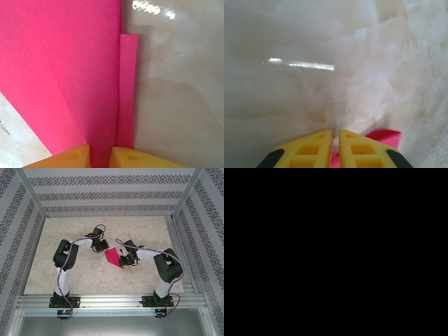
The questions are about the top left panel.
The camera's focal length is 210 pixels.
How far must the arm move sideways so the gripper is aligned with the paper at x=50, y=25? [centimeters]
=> Left by 2.3cm
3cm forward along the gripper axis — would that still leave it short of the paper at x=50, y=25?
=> No
